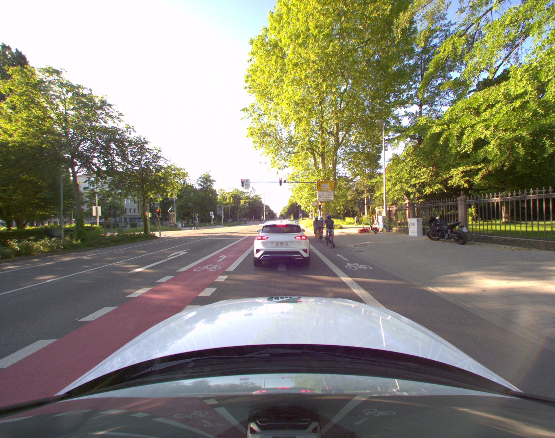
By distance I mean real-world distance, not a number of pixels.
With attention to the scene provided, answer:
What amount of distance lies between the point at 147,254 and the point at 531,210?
589 inches

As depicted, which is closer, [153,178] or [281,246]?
[281,246]

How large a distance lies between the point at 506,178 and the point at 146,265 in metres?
29.7

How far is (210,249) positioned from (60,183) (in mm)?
21662

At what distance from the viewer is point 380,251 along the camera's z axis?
8.80 meters

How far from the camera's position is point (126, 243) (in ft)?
55.9

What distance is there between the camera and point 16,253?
1033 centimetres

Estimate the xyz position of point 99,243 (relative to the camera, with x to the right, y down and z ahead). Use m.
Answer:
(-13.19, 1.82, 15.06)

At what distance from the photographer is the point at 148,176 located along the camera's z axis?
19.3 metres

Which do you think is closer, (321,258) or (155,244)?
(321,258)

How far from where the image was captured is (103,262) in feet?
26.5

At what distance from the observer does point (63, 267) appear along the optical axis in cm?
754

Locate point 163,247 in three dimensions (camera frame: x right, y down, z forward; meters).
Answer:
(-6.84, 1.72, 12.08)

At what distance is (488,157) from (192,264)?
36.0 ft

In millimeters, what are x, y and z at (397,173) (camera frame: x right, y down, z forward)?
(10146, -3823, 18066)

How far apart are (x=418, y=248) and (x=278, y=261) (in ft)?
20.3

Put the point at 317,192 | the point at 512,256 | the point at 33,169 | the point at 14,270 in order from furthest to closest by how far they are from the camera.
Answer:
1. the point at 317,192
2. the point at 33,169
3. the point at 14,270
4. the point at 512,256

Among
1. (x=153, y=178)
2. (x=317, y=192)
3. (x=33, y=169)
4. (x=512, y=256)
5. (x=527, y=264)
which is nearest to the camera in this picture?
(x=527, y=264)

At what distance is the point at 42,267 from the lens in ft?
25.1

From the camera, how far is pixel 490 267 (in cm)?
543

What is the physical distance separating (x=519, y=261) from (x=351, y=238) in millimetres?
8388

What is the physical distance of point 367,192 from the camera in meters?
74.2
